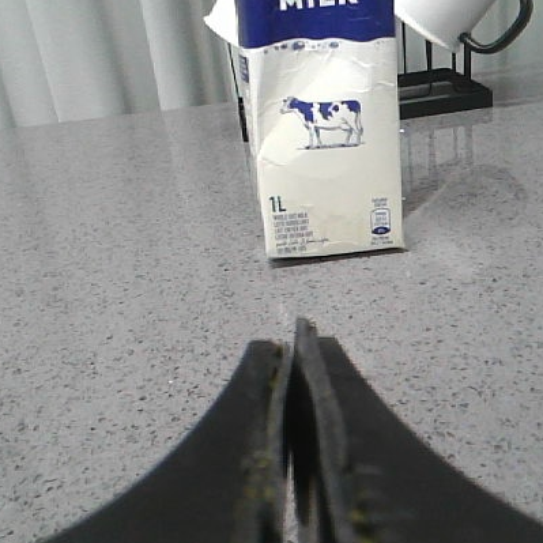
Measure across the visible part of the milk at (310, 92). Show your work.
Real size: about 7.3 cm
Edges: (245, 95), (396, 90)
Size in the image = sqrt((396 - 245)^2 + (95 - 90)^2) = 151 px
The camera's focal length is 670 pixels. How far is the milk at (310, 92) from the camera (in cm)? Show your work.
Distance from the camera = focal length * real size / size in the image = 670 * 7.3 / 151 = 32.4 cm
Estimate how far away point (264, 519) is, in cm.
6.6
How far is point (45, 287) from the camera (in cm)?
36.7
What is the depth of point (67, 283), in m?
0.370
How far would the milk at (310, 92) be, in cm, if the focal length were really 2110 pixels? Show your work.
Distance from the camera = focal length * real size / size in the image = 2110 * 7.3 / 151 = 102.0 cm
